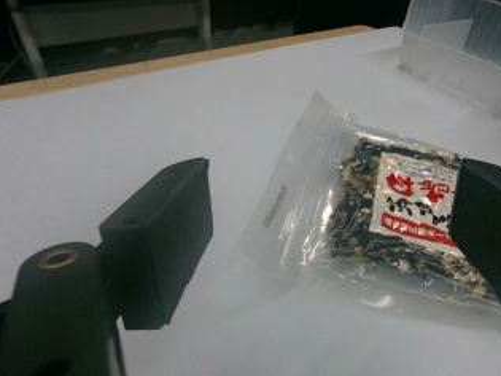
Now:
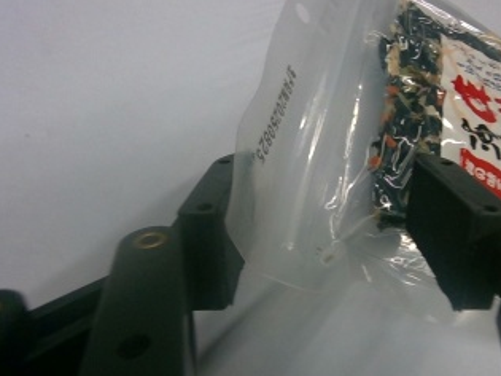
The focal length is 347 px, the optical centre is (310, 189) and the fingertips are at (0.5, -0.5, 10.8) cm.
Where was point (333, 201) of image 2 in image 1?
[308, 247]
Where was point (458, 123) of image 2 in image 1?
[384, 199]
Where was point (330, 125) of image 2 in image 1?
[306, 210]
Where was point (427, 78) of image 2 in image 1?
[367, 179]
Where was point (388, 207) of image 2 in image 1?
[338, 247]
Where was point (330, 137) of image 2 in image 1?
[306, 216]
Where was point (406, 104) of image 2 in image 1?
[352, 194]
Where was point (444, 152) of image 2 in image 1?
[374, 215]
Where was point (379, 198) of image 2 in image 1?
[332, 243]
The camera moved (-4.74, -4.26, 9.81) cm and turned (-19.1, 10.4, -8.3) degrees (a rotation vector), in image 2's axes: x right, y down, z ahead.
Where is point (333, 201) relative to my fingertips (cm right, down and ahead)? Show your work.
Match in image 1: (308, 247)
Lens distortion: small
With the camera's turn undone = (308, 247) rotated by (19.1, -10.4, 8.3) degrees = (244, 125)
Parallax in x = 244 − 333 = -89 px
Pixels from centre = 244 − 310 = -66 px
Depth = (focal length × move right − pixels from centre × move ahead) / parallax = (347 × (-4.74) − (-66) × 9.81) / (-89) = (-1644.78 − (-647.46)) / (-89) = -997.32 / (-89) = 11.2 cm
Right of the camera = (x − centre x) × depth / focal length = (333 − 310) × 11.2 / 347 = 0.7 cm
Down from the camera = (y − centre y) × depth / focal length = (201 − 189) × 11.2 / 347 = 0.4 cm
Offset = (right, down, depth) − fingertips = (0.7, 0.4, 11.2) − (0.5, -0.5, 10.8) = (0.2, 0.9, 0.4) cm
Between the fingers? yes
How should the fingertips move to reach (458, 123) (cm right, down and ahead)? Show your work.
Match in image 1: (384, 199)
Lens distortion: small
With the camera's turn undone = (384, 199) rotated by (19.1, -10.4, 8.3) degrees = (328, 88)
Parallax in x = 328 − 458 = -130 px
Pixels from centre = 328 − 310 = 18 px
Depth = (focal length × move right − pixels from centre × move ahead) / parallax = (347 × (-4.74) − 18 × 9.81) / (-130) = (-1644.78 − 176.58) / (-130) = -1821.36 / (-130) = 14.0 cm
Right of the camera = (x − centre x) × depth / focal length = (458 − 310) × 14.0 / 347 = 6.0 cm
Down from the camera = (y − centre y) × depth / focal length = (123 − 189) × 14.0 / 347 = -2.7 cm
Offset = (right, down, depth) − fingertips = (6.0, -2.7, 14.0) − (0.5, -0.5, 10.8) = (5.5, -2.2, 3.2) cm
Between the fingers? no
